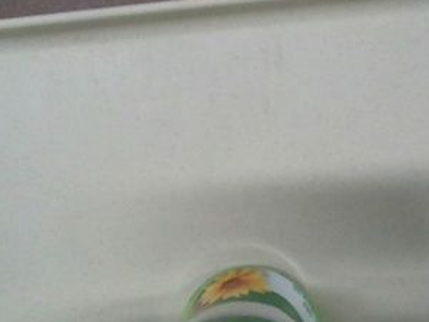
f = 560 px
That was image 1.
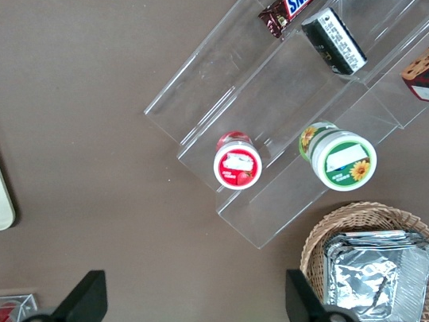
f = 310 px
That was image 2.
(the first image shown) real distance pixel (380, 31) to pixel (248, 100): 5 cm
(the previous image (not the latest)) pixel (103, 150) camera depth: 21 cm
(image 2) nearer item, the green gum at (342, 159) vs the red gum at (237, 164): The green gum
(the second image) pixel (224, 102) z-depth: 50 cm
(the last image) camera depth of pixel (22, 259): 60 cm
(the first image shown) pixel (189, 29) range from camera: 20 cm
